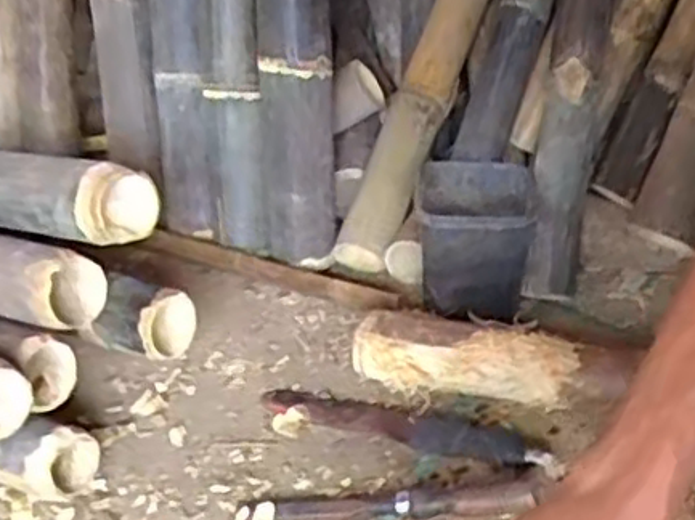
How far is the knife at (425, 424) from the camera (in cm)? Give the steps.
Edge pixels: (262, 402), (550, 452)
Real size across the line of sight ~ 25.3 cm
Size in pixels = sqrt((550 - 262)**2 + (452 - 402)**2) = 292 px
Focal length ~ 930 px
Depth = focal length * real size / size in pixels = 930 * 25.3 / 292 = 80.6 cm
